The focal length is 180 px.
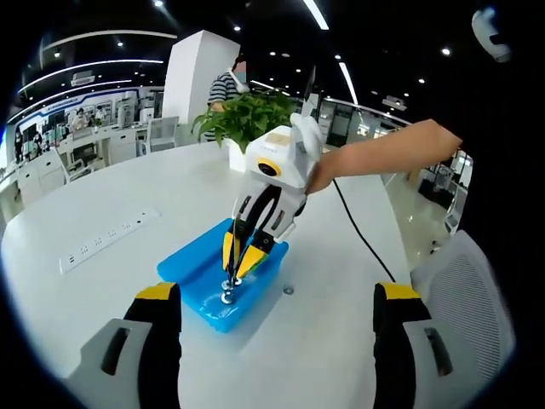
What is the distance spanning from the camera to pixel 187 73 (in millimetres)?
2211

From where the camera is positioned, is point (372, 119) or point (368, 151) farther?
point (372, 119)

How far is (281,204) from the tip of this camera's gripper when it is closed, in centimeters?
12.0

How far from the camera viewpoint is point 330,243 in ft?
1.25

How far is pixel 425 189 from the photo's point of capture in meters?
3.62

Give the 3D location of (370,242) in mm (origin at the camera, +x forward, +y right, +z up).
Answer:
(399, 239, -94)

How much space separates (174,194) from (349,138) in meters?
5.99

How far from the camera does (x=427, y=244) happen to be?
179.0 cm

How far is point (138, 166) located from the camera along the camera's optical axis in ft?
2.00

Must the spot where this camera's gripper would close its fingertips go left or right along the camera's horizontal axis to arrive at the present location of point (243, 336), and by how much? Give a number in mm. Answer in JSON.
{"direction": "left", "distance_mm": 43}

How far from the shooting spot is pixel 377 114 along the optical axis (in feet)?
14.97

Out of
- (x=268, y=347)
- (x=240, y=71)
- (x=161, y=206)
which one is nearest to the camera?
(x=268, y=347)

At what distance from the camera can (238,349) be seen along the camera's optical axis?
16.0cm

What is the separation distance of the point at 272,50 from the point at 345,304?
481.2 cm

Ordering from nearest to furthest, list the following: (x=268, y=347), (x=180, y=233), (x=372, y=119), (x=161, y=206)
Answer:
(x=268, y=347)
(x=180, y=233)
(x=161, y=206)
(x=372, y=119)

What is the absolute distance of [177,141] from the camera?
2194mm

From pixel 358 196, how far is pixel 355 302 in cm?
50.5

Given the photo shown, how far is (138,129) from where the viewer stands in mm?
1738

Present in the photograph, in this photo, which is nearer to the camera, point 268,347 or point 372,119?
point 268,347

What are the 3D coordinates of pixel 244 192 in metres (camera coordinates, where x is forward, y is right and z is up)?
(0.237, -0.041, 0.017)

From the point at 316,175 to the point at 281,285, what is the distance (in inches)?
6.90

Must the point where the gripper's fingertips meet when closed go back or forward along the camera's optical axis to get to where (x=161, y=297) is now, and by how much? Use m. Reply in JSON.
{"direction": "back", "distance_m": 0.045}

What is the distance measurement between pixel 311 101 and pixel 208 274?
6.684ft

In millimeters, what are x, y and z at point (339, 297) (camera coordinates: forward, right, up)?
(251, 104, -151)

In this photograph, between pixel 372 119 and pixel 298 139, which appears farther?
pixel 372 119

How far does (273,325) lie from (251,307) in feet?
0.13

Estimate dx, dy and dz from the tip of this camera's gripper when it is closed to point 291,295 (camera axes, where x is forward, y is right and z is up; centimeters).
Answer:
(13.4, 2.1, -8.0)
